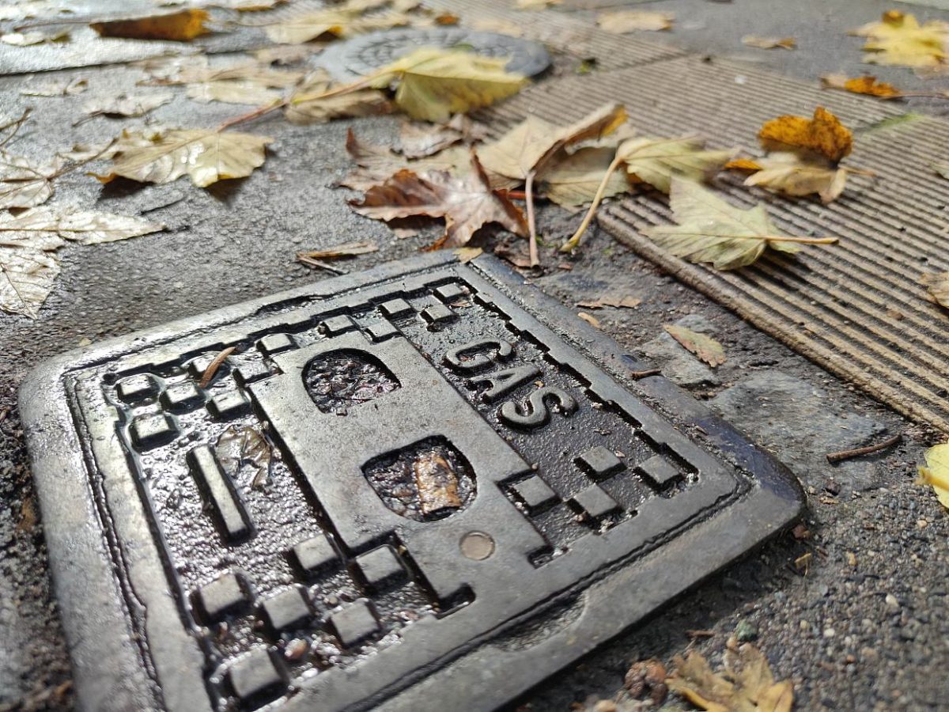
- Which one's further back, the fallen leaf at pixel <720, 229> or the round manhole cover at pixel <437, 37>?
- The round manhole cover.
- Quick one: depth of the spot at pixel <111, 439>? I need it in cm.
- 43.8 centimeters.
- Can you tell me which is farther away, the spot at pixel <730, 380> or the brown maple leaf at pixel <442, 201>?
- The brown maple leaf at pixel <442, 201>.
